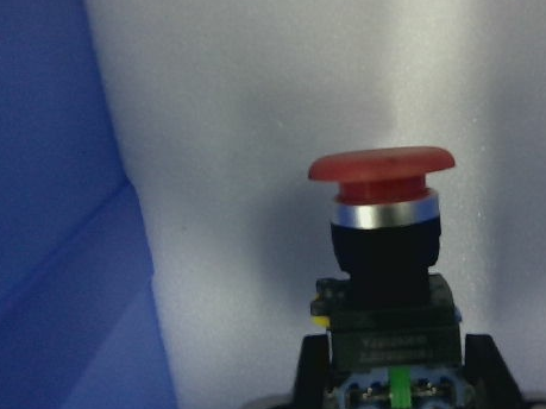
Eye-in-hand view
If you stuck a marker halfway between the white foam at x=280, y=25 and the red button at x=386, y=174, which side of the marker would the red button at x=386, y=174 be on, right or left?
Right

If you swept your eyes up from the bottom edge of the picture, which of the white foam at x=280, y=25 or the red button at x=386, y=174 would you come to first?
The red button

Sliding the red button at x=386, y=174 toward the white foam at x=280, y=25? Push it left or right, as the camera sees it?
Left

